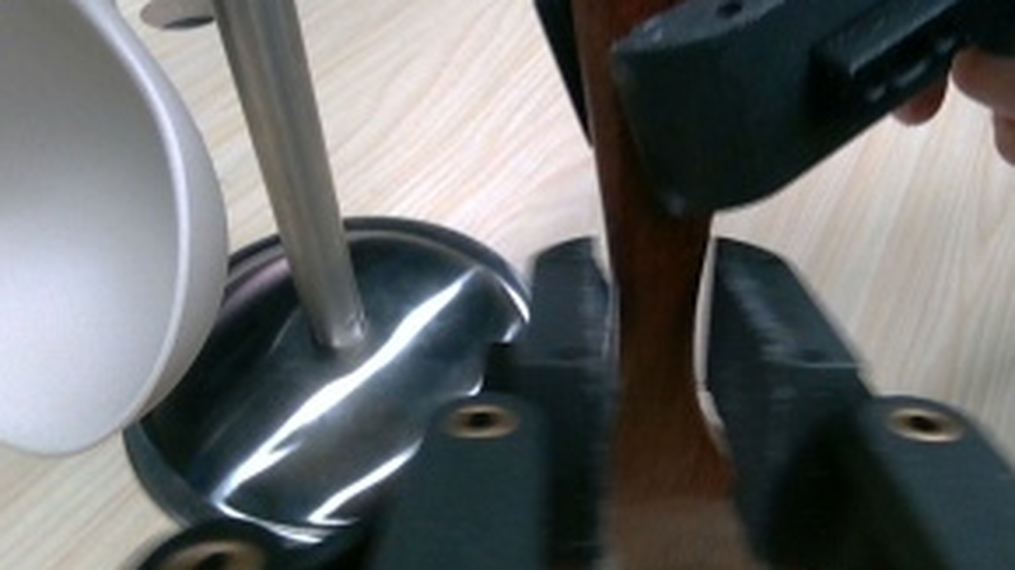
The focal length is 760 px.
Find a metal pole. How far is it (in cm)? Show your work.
Pixel: (267, 82)
Endpoints: (240, 100), (308, 82)
Size in the image = sqrt((308 - 240)^2 + (100 - 82)^2) = 70 px
Real size: about 1.7 cm
Distance from the camera = focal length * real size / size in the image = 760 * 1.7 / 70 = 18.5 cm
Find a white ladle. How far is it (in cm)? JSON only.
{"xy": [33, 187], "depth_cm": 14.7}
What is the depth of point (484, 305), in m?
0.30
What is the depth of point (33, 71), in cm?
13.7
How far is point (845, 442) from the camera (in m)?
0.07
